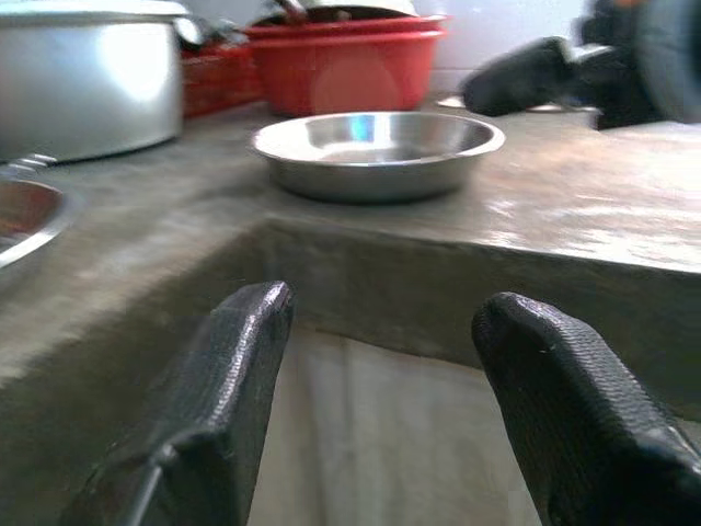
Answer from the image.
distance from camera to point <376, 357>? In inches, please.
Looks like 11.4 in.

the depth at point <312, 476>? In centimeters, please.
39.0 cm from the camera.

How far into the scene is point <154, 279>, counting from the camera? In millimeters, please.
199 mm.

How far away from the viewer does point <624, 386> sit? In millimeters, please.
The depth is 62 mm.

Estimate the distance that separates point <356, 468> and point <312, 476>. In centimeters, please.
Somewhere around 4.0 cm.

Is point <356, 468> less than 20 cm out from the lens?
No

